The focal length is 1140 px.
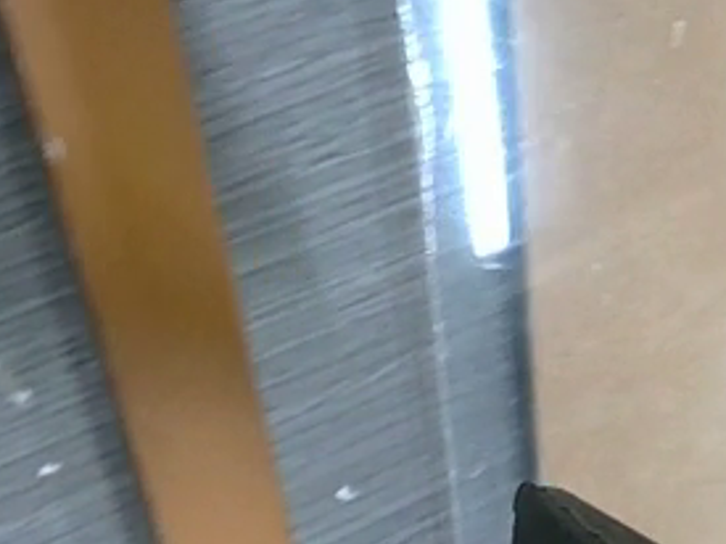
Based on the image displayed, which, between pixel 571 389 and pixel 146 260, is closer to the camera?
pixel 146 260

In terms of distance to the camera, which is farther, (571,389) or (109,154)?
(571,389)

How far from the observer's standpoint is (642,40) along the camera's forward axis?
19.3 cm

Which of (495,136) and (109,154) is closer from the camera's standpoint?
(109,154)

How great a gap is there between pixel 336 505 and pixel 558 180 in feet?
0.228

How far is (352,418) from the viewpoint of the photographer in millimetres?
202

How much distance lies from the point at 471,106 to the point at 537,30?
0.015 metres

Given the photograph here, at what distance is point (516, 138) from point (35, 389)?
0.087 m

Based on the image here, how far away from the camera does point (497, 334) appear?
20.8 centimetres

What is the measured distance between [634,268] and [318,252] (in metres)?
0.061

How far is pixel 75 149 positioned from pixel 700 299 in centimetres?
12.3

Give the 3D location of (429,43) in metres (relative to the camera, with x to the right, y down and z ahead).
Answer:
(0.009, -0.034, 0.178)

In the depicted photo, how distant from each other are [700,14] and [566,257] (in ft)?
0.146

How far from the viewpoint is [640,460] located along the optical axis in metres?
0.233

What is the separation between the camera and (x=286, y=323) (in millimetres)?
189

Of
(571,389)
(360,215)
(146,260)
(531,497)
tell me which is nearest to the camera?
(531,497)

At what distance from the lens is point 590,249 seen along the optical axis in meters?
0.206

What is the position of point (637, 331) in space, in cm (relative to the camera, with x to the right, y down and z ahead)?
(5.0, 1.1, 21.8)

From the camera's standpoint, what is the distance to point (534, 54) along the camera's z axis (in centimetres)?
18.6

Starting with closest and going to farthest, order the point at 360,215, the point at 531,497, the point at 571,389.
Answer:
the point at 531,497
the point at 360,215
the point at 571,389

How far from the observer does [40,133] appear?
15.9 centimetres

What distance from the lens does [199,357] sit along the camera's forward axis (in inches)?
6.85

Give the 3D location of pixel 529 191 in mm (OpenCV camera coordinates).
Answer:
(27, -13, 196)
